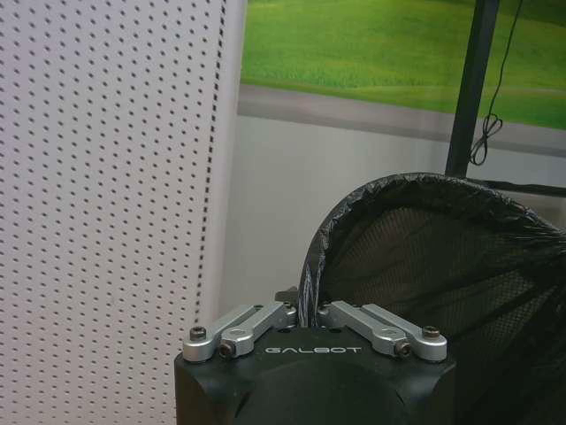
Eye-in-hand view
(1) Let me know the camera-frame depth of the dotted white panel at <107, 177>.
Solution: Measured from the camera, the dotted white panel at <107, 177> is 461 millimetres away.
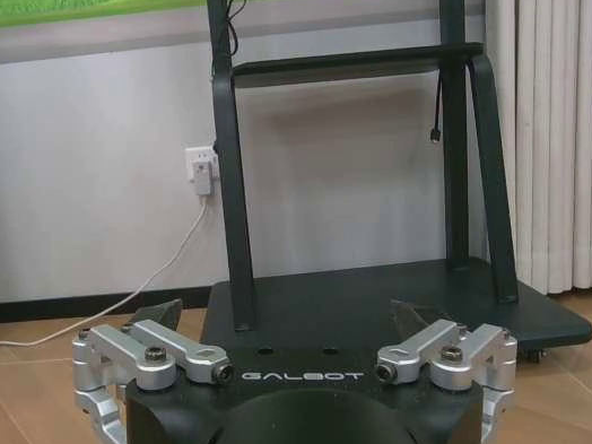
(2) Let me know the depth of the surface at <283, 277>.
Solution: Measured from the camera, the surface at <283, 277> is 1144 millimetres away.
